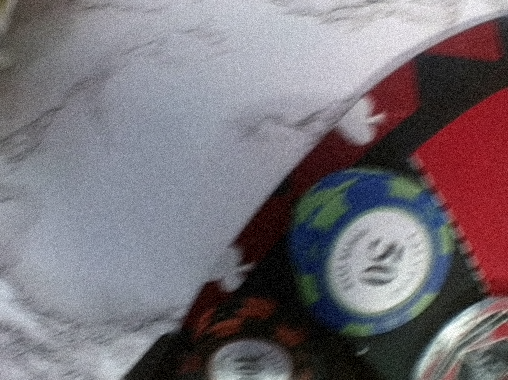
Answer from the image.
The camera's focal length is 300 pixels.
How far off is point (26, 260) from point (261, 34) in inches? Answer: 4.8
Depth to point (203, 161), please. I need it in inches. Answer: 3.5
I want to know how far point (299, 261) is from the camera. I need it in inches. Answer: 2.6
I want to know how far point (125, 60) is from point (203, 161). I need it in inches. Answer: 1.7
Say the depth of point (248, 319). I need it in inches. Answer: 3.3
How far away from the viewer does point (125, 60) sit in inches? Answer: 3.4
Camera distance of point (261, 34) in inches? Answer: 3.3
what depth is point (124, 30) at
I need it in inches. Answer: 3.3
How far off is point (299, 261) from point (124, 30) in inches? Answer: 3.4
